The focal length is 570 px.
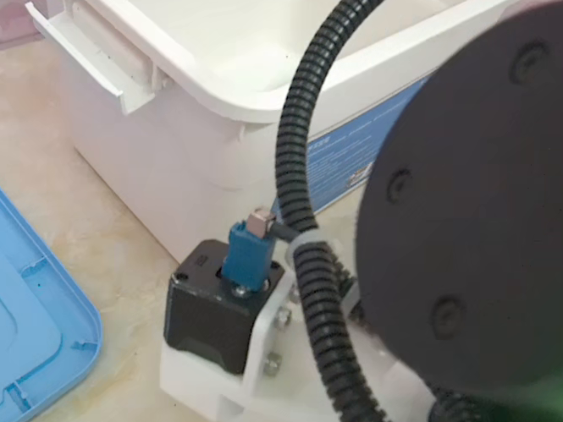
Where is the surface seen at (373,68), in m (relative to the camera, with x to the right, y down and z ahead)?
(0.047, -0.071, 0.330)

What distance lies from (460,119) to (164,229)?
32.9 centimetres

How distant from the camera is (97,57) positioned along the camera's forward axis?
0.329 m

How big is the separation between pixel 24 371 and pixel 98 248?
0.110m

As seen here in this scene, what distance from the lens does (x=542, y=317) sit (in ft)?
0.262

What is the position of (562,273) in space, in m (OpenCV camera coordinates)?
(0.035, 0.008, 0.080)

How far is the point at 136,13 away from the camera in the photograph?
1.001 feet

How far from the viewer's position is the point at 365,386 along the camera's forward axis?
13.7 cm

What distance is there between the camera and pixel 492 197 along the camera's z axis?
0.302ft

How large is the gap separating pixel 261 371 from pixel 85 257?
10.70 inches

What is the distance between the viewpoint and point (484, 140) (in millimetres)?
97

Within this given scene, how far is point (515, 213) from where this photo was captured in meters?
0.088

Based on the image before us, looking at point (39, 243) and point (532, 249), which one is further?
point (39, 243)

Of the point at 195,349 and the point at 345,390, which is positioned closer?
the point at 345,390

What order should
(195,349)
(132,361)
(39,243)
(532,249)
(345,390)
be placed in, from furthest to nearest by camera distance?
(39,243), (132,361), (195,349), (345,390), (532,249)

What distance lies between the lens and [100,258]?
1.337 feet

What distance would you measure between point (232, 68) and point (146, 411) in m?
0.359

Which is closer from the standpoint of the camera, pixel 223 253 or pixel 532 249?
pixel 532 249

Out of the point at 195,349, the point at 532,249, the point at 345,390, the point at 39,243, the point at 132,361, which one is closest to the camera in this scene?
the point at 532,249

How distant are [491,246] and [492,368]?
1.7 cm

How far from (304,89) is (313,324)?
0.255ft

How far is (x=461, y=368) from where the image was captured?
86 mm

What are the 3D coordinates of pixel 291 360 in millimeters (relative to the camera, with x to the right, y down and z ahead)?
(2, 44, 175)
